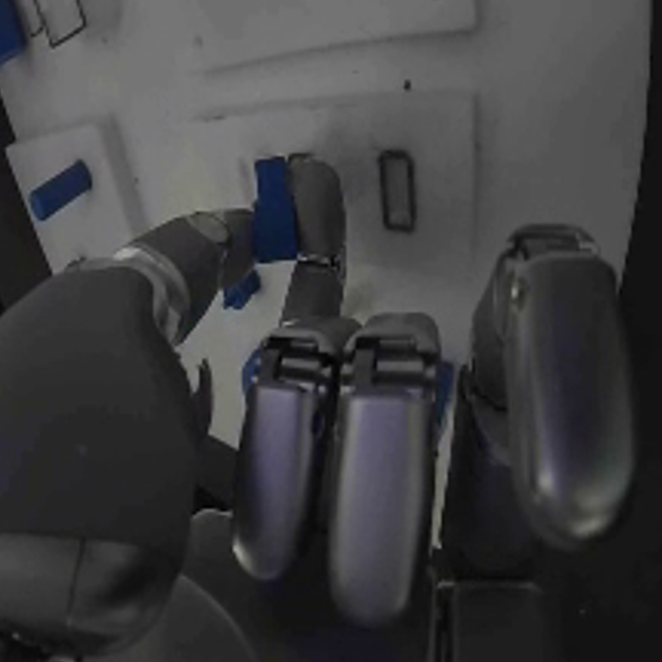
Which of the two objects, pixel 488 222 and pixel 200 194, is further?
pixel 200 194

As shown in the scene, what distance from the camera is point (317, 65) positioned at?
13.5cm

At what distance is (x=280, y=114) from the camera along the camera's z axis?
0.464 ft

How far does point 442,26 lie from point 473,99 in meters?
0.019

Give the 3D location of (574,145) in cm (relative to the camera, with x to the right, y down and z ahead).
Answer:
(7.6, -4.1, 11.3)

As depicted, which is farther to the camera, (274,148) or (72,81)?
(72,81)

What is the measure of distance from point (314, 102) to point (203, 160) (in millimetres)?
58

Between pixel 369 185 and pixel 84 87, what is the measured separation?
0.168m

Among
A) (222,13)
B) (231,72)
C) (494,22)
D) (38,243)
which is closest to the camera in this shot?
(494,22)

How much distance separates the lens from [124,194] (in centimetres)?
20.3

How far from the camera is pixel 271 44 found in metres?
0.128

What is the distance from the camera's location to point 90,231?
0.755ft

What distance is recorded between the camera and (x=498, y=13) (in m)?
0.104

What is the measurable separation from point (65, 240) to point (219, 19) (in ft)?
0.646

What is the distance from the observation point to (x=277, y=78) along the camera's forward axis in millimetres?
143

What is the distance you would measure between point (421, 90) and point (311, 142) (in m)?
0.041

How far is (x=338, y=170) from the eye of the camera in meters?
0.143

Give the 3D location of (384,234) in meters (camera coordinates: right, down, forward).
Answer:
(0.020, -0.027, 0.149)

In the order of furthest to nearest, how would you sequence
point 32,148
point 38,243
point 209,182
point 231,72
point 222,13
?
point 38,243, point 32,148, point 209,182, point 231,72, point 222,13

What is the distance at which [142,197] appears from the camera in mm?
209

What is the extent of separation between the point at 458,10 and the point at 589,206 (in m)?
0.063

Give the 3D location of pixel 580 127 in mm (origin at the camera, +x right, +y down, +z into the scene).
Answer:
(77, -45, 110)

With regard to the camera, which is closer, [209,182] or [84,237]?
[209,182]
